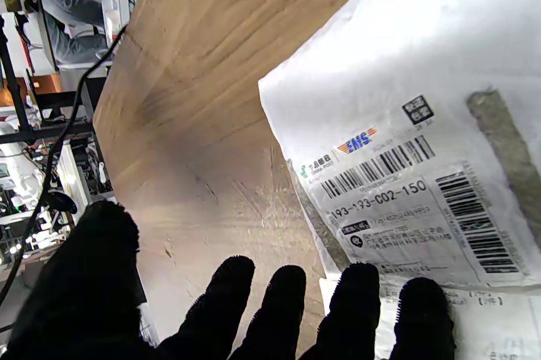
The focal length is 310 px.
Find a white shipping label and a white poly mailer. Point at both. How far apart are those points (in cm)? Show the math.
White shipping label: pixel (394, 185), depth ≈ 14.0 cm
White poly mailer: pixel (447, 104), depth ≈ 11.4 cm
Gap in the image plane ≈ 2.9 cm
Depth gap = 14.0 - 11.4 = 2.6 cm
Straight-line distance = sqrt(gap in the image plane^2 + depth gap^2) = sqrt(2.9^2 + 2.6^2) = 3.9 cm
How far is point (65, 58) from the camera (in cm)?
212.8
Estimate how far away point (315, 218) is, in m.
0.188
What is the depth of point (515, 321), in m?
0.117
